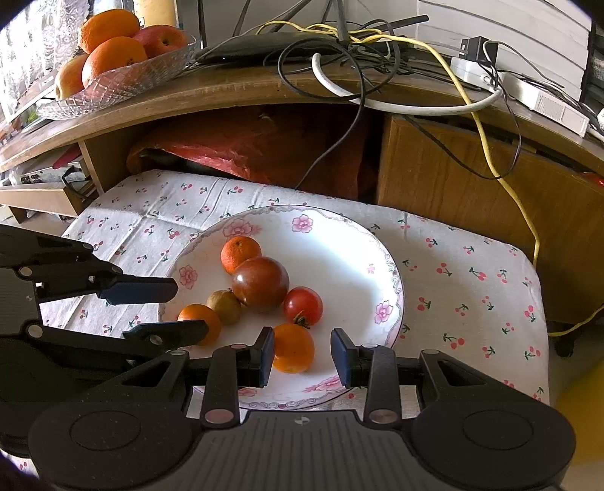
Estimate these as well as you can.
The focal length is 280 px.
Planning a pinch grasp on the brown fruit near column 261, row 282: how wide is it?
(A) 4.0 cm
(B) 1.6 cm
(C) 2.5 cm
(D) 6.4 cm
A
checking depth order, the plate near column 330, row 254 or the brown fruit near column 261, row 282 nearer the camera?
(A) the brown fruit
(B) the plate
A
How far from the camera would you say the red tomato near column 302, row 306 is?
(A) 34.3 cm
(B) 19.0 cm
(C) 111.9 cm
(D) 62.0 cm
B
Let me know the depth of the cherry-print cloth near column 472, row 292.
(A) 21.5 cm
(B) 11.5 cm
A
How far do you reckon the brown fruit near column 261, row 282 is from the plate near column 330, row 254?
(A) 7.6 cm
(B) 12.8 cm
A
